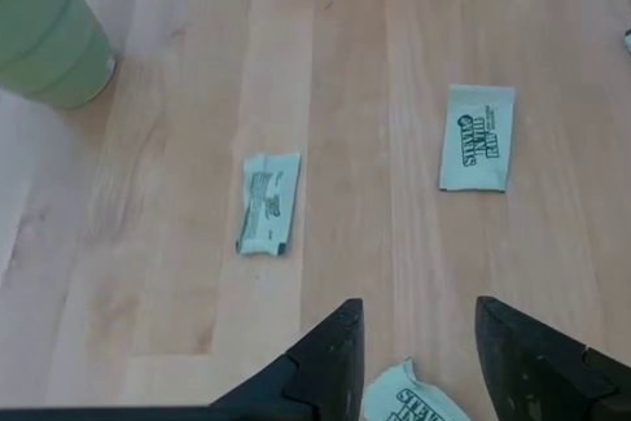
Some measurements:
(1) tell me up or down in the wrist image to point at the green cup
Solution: up
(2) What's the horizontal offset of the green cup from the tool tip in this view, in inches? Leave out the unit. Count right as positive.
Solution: -8
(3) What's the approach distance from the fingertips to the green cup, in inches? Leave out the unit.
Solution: 6
